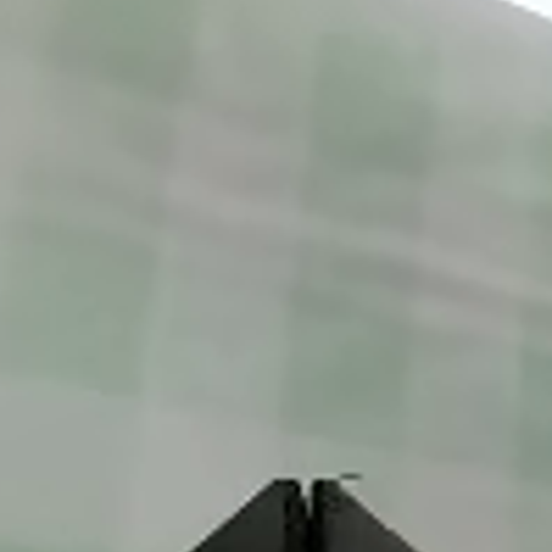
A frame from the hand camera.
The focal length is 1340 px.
Has the spot at pixel column 220, row 476 got more than 20cm of space between it and the camera? Return JSON.
Answer: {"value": true}
Has the spot at pixel column 510, row 404 got more than 80cm of space between it and the camera? Return JSON.
Answer: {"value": false}
Has the spot at pixel column 131, row 164 got more than 80cm of space between it and the camera? Return JSON.
Answer: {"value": false}
Has the spot at pixel column 97, row 119 got more than 70cm of space between it and the camera? Return JSON.
Answer: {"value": false}
Has the spot at pixel column 203, row 476 got more than 40cm of space between it and the camera? Return JSON.
Answer: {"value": false}
Has the spot at pixel column 393, row 426 got more than 90cm of space between it and the camera? Return JSON.
Answer: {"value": false}
Work out how far the spot at pixel column 420, row 309 is from the camera's viewpoint. Use cm. Return JSON.
Answer: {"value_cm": 37.9}
